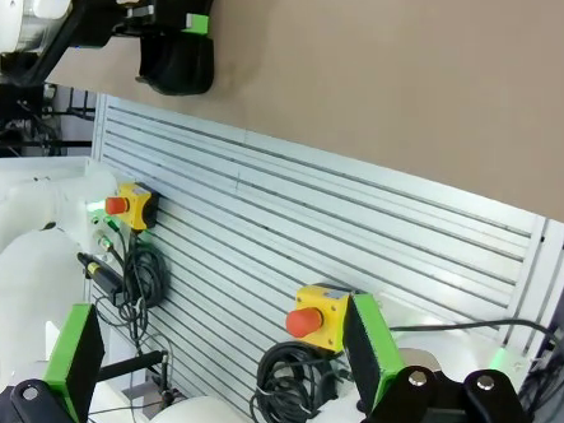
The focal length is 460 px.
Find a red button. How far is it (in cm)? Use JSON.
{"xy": [304, 321], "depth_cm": 58.7}
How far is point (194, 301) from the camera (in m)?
0.90
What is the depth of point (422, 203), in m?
0.55
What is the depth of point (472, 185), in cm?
38.1
